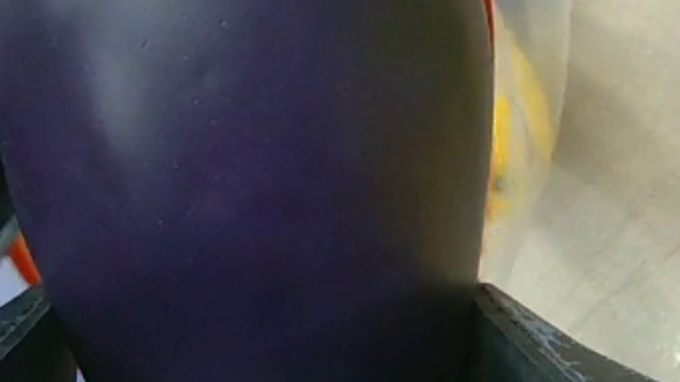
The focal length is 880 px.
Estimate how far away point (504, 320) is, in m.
0.120
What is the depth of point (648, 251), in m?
0.316
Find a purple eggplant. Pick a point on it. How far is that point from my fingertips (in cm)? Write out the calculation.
Where the fingertips would meet: at (270, 302), depth ~ 14.6 cm
Purple eggplant: at (241, 136), depth ~ 10.0 cm
Ahead = object depth - fingertip depth = 10.0 - 14.6 = -4.6 cm
Right of the fingertips ~ -0.3 cm
Down from the fingertips ~ -3.0 cm
Straight-line distance = sqrt(ahead**2 + right**2 + down**2) = sqrt((-4.6)**2 + (-0.3)**2 + (-3.0)**2) = 5.5 cm
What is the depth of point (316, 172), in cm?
10.1
